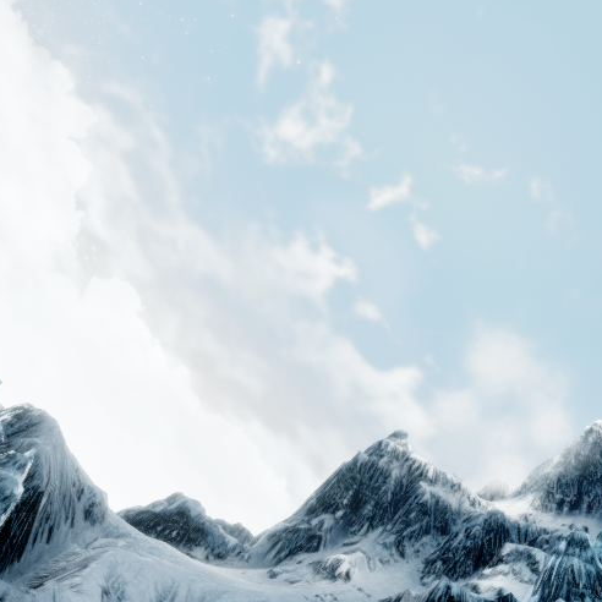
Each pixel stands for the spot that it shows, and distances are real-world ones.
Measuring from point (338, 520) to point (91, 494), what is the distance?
13.6 metres

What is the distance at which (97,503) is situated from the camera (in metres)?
12.1

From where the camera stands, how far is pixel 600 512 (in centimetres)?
2245

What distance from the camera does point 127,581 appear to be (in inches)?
336

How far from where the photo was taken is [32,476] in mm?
8701

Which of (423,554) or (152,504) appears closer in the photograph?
(423,554)

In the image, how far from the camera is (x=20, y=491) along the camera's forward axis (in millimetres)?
7317

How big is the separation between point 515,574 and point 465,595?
448 centimetres

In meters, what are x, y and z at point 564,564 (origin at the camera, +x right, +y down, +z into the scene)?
(5.65, 5.57, 8.79)

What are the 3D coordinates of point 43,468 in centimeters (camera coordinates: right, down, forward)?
(-563, 360, 901)

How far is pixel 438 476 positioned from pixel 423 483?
4.79 feet

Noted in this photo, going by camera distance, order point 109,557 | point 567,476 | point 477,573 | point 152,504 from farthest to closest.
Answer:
point 152,504
point 567,476
point 477,573
point 109,557

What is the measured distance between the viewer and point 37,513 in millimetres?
8973

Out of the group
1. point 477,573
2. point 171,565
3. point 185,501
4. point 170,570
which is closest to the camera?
point 170,570

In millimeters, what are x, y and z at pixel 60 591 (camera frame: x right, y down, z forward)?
(-3262, 3915, 5736)

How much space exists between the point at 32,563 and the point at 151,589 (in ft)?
8.30

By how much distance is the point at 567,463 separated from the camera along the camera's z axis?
26582mm

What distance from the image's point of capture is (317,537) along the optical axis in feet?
65.9

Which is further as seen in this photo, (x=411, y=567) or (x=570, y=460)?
(x=570, y=460)

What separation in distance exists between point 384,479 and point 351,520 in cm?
343

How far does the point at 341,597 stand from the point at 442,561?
571 centimetres

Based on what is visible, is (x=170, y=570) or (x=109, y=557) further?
(x=170, y=570)

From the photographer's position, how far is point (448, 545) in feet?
59.9
